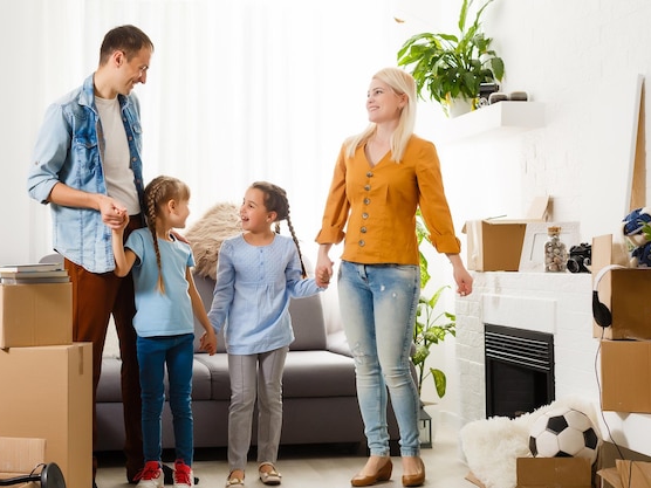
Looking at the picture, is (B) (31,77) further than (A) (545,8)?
Yes

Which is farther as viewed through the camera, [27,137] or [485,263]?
[27,137]

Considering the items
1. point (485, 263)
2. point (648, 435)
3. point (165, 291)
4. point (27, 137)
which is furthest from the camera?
point (27, 137)

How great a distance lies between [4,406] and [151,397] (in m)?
0.59

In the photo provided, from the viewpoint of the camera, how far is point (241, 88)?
16.3ft

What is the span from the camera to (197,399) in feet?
12.2

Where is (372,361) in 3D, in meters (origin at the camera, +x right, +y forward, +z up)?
(0.17, 3.24, -0.41)

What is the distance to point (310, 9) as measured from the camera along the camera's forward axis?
5.04m

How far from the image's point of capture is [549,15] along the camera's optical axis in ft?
12.5

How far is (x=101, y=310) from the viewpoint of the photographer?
295cm

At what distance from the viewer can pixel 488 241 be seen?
3653mm

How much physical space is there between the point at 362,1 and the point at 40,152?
8.64 ft

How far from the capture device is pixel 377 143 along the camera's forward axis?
326 cm

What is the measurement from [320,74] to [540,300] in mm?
2205

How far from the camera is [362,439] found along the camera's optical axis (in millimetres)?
3853

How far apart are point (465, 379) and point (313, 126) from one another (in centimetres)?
178

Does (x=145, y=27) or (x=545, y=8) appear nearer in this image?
(x=545, y=8)

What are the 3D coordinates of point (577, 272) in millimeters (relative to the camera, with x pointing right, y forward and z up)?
(886, 3226, -99)

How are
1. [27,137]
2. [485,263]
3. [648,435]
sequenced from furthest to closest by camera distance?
[27,137], [485,263], [648,435]

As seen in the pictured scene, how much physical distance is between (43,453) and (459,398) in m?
1.94

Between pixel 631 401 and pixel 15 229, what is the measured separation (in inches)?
126

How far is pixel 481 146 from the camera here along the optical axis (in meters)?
4.46

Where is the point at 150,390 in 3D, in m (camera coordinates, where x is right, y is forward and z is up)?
(-0.58, 3.07, -0.49)
